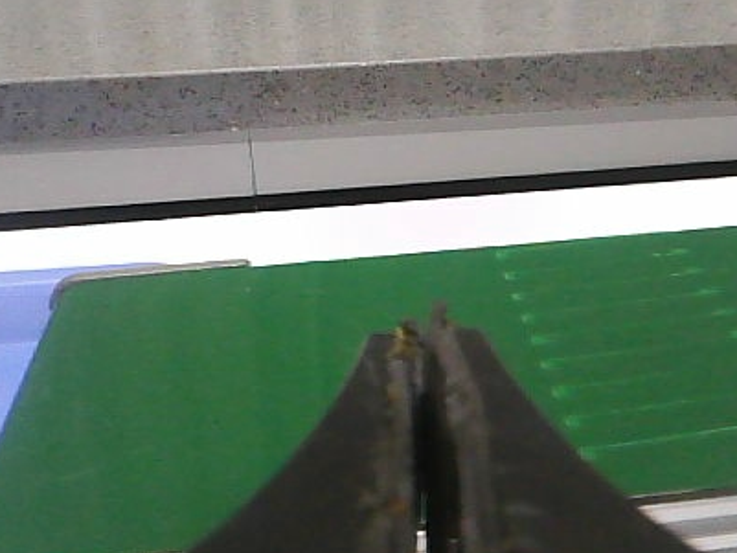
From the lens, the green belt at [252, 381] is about 318 millimeters away.
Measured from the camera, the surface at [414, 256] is 380 millimeters away.
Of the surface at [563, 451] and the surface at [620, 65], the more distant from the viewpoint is the surface at [620, 65].
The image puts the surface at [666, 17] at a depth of 580 millimeters.
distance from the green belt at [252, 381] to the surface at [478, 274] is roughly 103 millimeters
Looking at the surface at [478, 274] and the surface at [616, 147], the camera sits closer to the surface at [478, 274].
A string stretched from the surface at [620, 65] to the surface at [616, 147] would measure 63 millimeters.
